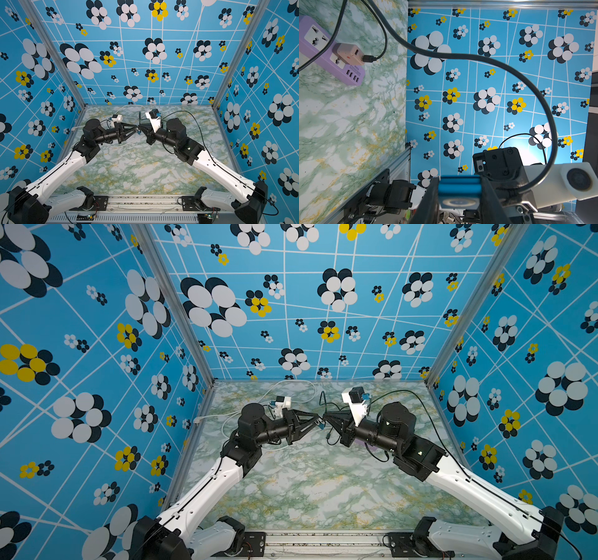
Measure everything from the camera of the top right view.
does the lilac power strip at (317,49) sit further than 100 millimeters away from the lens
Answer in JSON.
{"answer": true}
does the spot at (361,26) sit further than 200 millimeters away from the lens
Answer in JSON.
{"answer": true}
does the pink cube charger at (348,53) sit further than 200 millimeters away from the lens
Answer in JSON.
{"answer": true}
